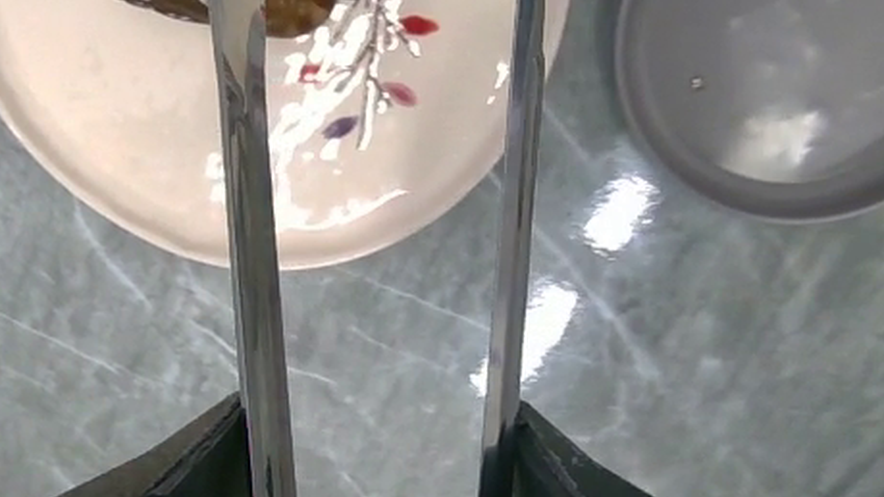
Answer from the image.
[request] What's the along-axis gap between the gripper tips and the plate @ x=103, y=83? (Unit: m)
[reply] 0.152 m
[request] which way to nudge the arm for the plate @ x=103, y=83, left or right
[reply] left
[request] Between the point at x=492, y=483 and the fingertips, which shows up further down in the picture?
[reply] the point at x=492, y=483
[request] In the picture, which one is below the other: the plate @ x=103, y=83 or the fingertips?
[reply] the fingertips
